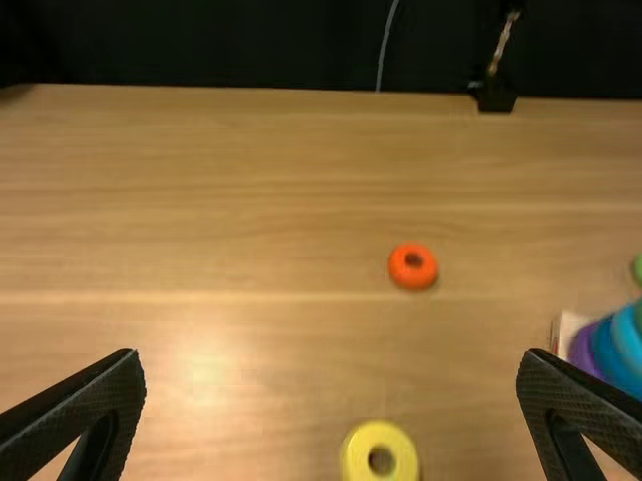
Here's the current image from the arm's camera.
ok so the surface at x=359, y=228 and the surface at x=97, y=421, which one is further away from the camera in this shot The surface at x=359, y=228 is the farther one.
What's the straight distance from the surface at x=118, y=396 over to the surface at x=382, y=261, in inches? About 12.0 inches, straight-line.
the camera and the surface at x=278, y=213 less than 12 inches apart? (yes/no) No
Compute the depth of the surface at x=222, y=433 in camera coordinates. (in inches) Depth: 10.2 inches.
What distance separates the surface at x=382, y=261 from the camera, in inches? 14.3 inches or so.
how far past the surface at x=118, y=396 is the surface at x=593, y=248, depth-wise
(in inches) The gap is 12.4 inches.
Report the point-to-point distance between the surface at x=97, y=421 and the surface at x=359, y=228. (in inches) Roughly 13.2 inches.
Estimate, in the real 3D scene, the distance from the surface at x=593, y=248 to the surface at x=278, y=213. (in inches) Straight line: 12.4 inches.
